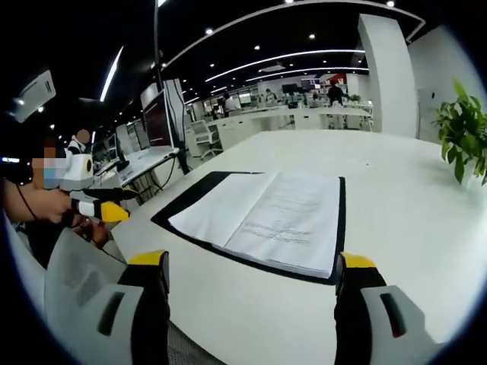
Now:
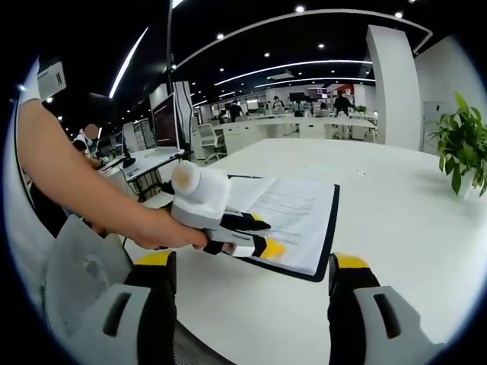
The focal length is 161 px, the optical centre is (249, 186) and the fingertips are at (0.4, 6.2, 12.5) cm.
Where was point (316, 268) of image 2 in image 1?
[331, 267]
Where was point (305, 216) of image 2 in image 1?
[314, 212]
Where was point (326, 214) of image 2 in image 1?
[335, 209]
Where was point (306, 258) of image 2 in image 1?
[319, 257]
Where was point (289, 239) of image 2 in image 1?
[300, 239]
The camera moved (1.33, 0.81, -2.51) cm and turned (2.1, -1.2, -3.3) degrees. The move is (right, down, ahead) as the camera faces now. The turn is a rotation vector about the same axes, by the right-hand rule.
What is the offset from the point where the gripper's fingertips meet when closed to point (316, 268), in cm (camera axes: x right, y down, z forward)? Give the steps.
In image 1: (331, 267)
Lens distortion: too large to triangulate
Depth by eye ≈ 20.5 cm
Right of the camera ≈ 10.1 cm
Down from the camera ≈ 12.4 cm
From the fingertips = (right, down, depth) − fingertips = (10.1, 12.4, 20.5) − (0.4, 6.2, 12.5) = (9.7, 6.2, 8.0) cm
Between the fingers? no
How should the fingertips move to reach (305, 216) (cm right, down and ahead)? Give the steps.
In image 1: (314, 212)
Lens distortion: small
Without the rotation = (314, 212) rotated by (-2.1, 1.2, 3.3) degrees = (317, 222)
Parallax in x = 317 − 305 = 12 px
Pixels from centre = 317 − 249 = 68 px
Depth = (focal length × move right − pixels from centre × move ahead) / parallax = (161 × 1.33 − 68 × (-2.51)) / 12 = (214.13 − (-170.68)) / 12 = 384.81 / 12 = 32.1 cm
Right of the camera ≈ 11.7 cm
Down from the camera ≈ 6.4 cm
From the fingertips = (right, down, depth) − fingertips = (11.7, 6.4, 32.1) − (0.4, 6.2, 12.5) = (11.3, 0.2, 19.6) cm
Between the fingers? no
